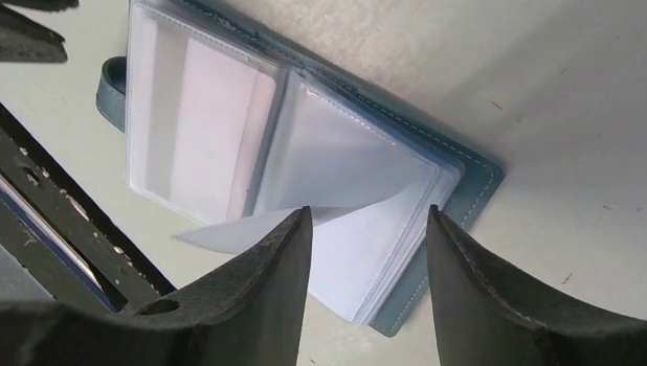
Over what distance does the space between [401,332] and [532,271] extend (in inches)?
2.98

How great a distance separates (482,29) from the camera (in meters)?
0.129

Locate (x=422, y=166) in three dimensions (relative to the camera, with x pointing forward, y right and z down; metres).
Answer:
(0.148, 0.033, -0.005)

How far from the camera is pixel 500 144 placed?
5.65 inches

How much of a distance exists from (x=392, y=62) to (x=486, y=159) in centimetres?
4.6

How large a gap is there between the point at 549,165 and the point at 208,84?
125 mm

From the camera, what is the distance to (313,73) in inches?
6.39

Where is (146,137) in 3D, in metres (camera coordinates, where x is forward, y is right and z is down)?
(0.202, -0.075, -0.020)

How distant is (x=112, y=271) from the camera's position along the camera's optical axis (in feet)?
1.030

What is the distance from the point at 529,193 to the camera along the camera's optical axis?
0.482 feet

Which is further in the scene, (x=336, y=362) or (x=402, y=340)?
(x=336, y=362)

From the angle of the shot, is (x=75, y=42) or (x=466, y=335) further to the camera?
(x=75, y=42)

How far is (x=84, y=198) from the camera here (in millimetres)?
289

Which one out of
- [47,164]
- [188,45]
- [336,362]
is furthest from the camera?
[47,164]

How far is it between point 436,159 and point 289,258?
0.063 meters

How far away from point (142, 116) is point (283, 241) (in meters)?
0.114

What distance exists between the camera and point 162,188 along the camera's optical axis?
8.56 inches

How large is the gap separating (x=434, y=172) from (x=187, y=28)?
0.101 m

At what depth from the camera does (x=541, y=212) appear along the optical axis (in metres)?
0.148

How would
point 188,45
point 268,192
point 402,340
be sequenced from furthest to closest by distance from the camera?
point 402,340
point 268,192
point 188,45

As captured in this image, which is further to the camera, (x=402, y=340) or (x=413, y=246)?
(x=402, y=340)

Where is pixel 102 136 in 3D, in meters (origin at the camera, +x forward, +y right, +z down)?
(0.248, -0.114, -0.025)

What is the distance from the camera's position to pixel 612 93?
4.71 inches
